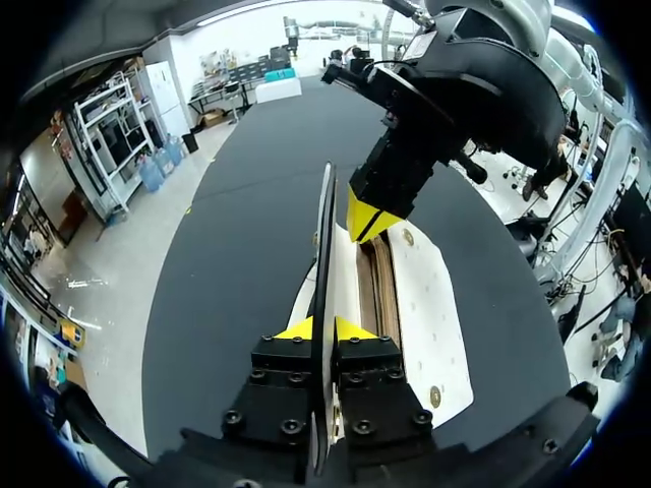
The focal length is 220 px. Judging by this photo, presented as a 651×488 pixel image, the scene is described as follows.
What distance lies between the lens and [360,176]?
15.0cm

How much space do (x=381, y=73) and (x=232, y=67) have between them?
5829 mm

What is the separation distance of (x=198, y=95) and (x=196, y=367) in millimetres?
6127

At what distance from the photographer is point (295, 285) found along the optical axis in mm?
307

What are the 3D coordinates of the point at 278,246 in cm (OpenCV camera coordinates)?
(-7.9, 0.7, 35.8)

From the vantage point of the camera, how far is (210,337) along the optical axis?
0.851 ft

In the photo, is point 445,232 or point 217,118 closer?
point 445,232

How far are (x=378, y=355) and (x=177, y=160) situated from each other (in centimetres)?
393.7

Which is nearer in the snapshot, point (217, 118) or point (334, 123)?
point (334, 123)

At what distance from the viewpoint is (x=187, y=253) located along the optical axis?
1.212 ft

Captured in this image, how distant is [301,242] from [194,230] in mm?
256

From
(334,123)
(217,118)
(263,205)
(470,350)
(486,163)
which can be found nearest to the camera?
(470,350)

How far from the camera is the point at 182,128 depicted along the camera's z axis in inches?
138.73

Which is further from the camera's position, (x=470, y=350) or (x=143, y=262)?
(x=143, y=262)

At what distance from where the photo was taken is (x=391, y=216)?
0.162 meters

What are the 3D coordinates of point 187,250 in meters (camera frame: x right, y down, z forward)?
(-0.280, 0.017, 0.375)

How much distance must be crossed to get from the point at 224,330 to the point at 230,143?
73.0 centimetres

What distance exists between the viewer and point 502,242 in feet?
1.008

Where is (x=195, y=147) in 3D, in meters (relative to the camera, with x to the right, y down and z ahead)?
(-2.320, -1.692, 3.088)

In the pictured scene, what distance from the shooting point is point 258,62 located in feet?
11.558

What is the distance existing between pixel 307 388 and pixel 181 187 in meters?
3.051

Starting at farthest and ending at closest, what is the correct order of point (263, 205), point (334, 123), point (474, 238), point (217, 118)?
point (217, 118) > point (334, 123) > point (263, 205) > point (474, 238)

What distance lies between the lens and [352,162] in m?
0.513
